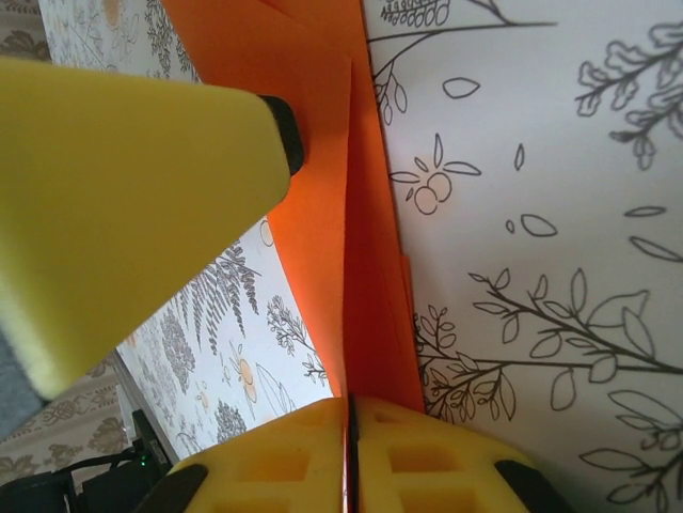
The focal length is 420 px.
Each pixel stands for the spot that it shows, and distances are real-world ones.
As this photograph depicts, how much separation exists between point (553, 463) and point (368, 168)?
0.058 meters

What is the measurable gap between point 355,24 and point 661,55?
0.050 metres

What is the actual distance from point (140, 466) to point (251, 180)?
430 mm

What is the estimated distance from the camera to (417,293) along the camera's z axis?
0.079 meters

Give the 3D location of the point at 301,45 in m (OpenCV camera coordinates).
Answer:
(-0.009, -0.043, 0.086)

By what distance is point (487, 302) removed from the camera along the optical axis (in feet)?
0.218

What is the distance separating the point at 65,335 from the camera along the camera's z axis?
42 millimetres

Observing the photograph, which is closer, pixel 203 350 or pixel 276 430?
pixel 276 430

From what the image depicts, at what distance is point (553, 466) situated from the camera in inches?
2.47

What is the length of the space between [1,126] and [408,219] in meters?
0.058

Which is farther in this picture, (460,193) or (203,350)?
(203,350)

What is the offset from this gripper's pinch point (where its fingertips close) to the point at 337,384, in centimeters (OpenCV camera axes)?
(-0.3, -0.4, 1.0)

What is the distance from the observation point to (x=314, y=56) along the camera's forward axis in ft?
0.274

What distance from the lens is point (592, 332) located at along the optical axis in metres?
0.054

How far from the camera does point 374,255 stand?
0.274ft

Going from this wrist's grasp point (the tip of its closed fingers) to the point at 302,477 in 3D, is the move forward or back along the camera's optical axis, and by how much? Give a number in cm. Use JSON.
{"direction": "back", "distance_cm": 2.6}

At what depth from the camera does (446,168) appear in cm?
6.8

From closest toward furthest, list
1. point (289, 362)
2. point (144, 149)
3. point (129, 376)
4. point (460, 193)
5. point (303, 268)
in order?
point (144, 149)
point (460, 193)
point (303, 268)
point (289, 362)
point (129, 376)

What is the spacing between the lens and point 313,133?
89mm

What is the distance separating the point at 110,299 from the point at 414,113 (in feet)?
0.176

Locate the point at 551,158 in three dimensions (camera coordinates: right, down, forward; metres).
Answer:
(0.027, -0.013, 0.054)

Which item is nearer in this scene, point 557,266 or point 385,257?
point 557,266

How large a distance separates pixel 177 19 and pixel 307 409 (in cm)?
11.9

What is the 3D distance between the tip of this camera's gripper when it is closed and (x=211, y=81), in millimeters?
95

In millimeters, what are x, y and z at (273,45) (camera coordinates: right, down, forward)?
(-16, -47, 92)

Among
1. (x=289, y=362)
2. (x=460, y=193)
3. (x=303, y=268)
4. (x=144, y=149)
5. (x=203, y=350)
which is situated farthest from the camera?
(x=203, y=350)

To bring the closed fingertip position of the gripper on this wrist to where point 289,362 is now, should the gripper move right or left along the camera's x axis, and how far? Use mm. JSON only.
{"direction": "left", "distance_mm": 18}
